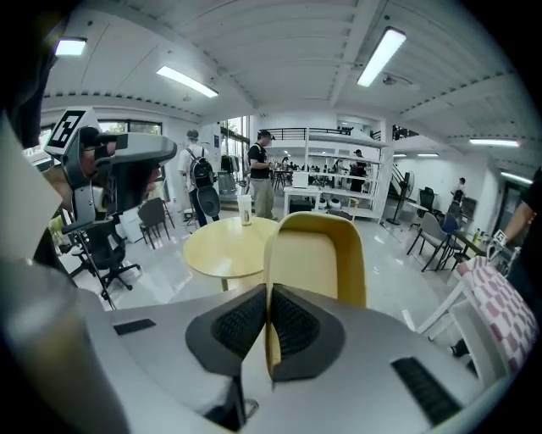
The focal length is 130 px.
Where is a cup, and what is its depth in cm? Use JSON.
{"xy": [243, 199], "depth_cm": 77.2}
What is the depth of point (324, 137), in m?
2.44
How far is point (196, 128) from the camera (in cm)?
306.2
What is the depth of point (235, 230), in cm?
78.7
